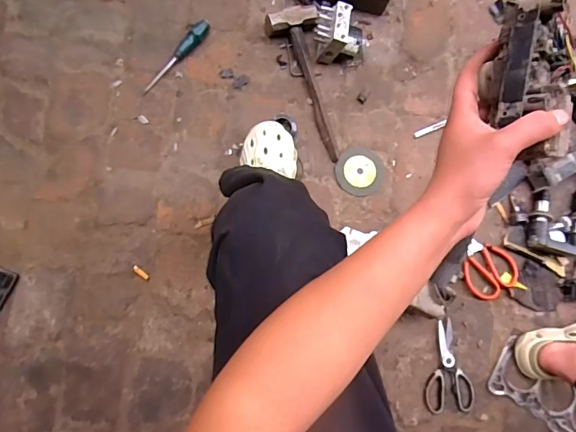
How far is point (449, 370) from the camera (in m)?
0.85
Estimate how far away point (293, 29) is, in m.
0.86
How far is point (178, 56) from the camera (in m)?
0.87
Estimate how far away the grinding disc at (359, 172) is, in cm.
90.2
